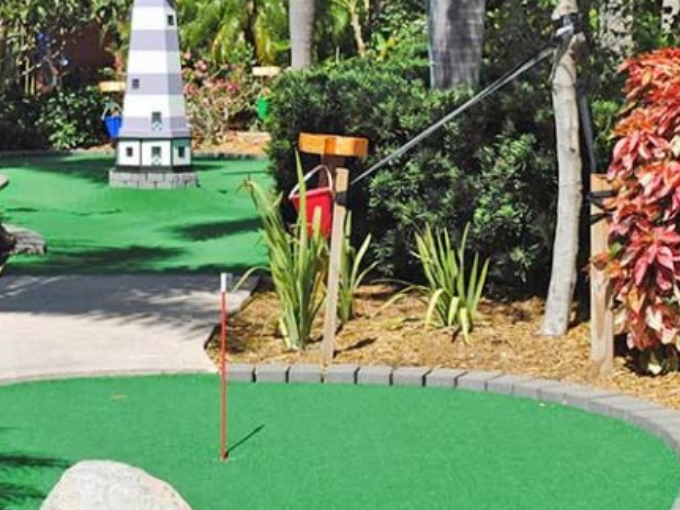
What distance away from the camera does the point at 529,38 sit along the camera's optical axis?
1168 centimetres

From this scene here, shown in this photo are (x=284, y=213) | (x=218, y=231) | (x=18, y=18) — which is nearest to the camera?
(x=284, y=213)

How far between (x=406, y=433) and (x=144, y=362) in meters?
2.06

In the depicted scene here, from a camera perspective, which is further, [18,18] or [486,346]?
[18,18]

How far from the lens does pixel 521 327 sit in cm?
990

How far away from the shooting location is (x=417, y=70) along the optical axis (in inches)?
499

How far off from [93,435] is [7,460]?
1.92 ft

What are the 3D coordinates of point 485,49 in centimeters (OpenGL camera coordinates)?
(108, 153, -1291)

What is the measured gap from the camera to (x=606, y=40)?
10394mm

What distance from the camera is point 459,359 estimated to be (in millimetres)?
9279

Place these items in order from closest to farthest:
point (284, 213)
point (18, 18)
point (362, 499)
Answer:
point (362, 499), point (284, 213), point (18, 18)

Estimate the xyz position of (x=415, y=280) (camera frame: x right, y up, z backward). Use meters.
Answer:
(0.49, -0.16, -11.23)

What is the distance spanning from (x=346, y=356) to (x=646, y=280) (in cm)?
186

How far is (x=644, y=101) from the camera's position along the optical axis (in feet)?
30.2

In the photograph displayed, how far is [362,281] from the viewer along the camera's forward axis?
37.4 ft

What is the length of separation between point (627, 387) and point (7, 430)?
301cm

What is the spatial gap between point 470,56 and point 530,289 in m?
1.68

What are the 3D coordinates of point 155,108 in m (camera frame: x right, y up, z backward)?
(-2.03, 1.61, -19.07)

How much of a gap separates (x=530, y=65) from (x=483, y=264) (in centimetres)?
164

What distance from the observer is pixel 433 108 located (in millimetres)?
10833

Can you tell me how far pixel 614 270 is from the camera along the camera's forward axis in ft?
28.0

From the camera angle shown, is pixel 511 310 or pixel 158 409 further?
pixel 511 310

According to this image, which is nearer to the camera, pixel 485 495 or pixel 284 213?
pixel 485 495
